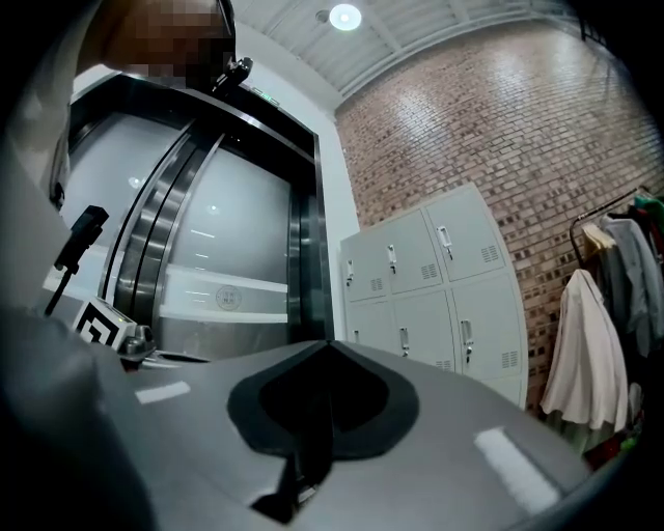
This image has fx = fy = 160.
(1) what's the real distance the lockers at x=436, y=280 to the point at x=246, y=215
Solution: 99.6 cm
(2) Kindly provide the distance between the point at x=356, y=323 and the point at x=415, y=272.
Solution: I get 39.9 cm.
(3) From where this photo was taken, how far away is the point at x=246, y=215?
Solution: Around 79.5 cm.
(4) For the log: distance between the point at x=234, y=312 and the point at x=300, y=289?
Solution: About 38.2 cm.
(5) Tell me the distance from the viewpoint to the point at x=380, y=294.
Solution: Roughly 74.5 cm.
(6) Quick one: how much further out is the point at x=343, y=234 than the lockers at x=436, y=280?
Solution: Depth difference is 54.2 cm.
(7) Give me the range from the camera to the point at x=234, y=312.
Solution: Its depth is about 62.4 cm.
